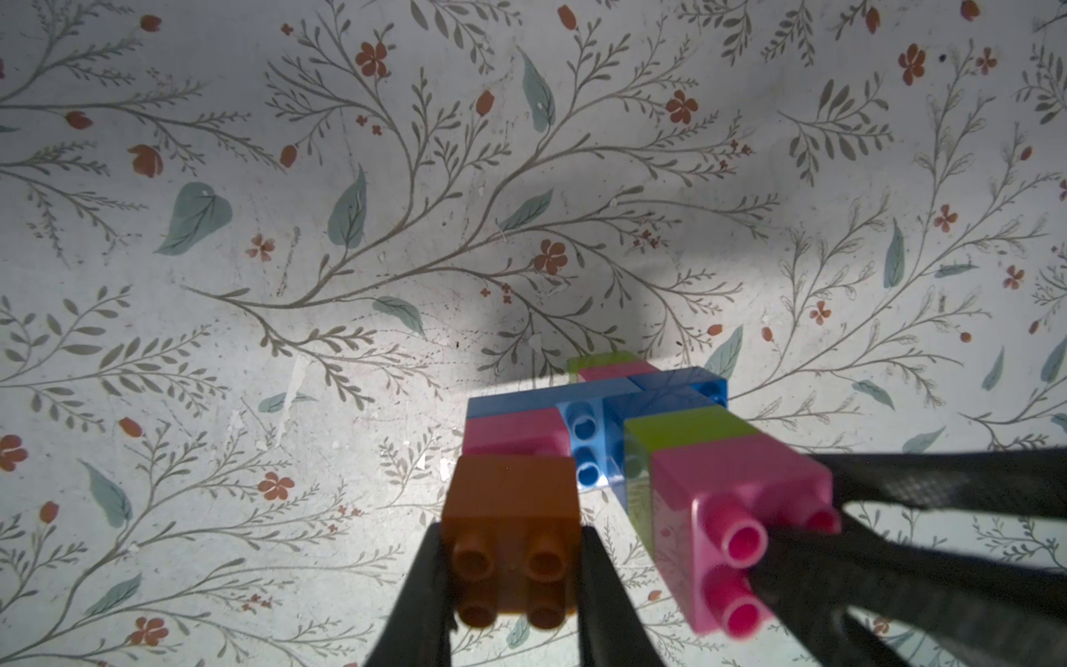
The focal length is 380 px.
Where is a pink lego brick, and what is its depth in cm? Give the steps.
Position in the image: (531, 432)
Endpoints: (465, 430), (569, 432)
Apparent size = √((569 - 465)² + (432 - 430)²) = 104 px
Actual size ≈ 3.2 cm
Distance from the camera = focal length · actual size / apparent size = 380 · 3.2 / 104 = 11.7 cm
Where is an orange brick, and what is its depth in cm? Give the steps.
Position in the image: (509, 515)
Endpoints: (442, 540), (578, 543)
Apparent size = √((578 - 442)² + (543 - 540)²) = 136 px
Actual size ≈ 3.0 cm
Distance from the camera = focal length · actual size / apparent size = 380 · 3.0 / 136 = 8.4 cm
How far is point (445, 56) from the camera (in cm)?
15.9
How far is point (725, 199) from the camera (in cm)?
18.8
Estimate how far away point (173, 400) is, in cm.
16.3
